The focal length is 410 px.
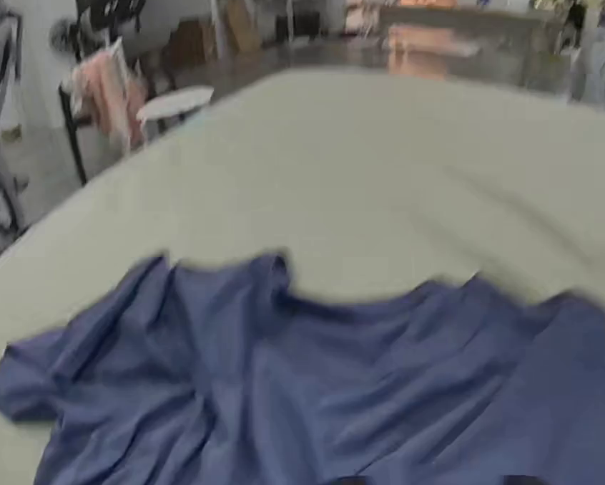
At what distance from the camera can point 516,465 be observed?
6.83 inches

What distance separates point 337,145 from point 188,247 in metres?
0.269

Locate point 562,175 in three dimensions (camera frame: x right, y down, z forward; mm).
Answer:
(336, -102, 459)

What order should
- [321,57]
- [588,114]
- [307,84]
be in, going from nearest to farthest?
1. [588,114]
2. [307,84]
3. [321,57]

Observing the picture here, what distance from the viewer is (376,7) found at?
1825 millimetres

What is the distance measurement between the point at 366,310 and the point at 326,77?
0.796m

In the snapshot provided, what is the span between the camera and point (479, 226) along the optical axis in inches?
14.73

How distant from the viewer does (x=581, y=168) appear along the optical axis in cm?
47.5

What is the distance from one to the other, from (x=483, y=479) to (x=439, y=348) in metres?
0.094

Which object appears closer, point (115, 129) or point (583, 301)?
point (583, 301)

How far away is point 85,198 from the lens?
551 millimetres

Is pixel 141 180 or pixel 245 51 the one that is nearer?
pixel 141 180

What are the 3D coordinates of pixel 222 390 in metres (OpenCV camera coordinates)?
(-0.053, 0.087, 0.239)

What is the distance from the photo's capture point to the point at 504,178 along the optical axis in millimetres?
455

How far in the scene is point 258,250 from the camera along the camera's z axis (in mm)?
390

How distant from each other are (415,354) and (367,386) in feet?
0.130

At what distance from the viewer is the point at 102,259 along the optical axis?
41.5 centimetres

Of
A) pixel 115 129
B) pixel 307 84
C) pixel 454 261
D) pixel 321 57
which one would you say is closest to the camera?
pixel 454 261

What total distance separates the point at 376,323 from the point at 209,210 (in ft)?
0.862

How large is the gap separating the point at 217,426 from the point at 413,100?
696 millimetres

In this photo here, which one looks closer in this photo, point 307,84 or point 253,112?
point 253,112

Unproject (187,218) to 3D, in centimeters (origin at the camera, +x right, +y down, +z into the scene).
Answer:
(-13.0, -2.8, 45.5)

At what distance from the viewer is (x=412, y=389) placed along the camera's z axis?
8.74 inches
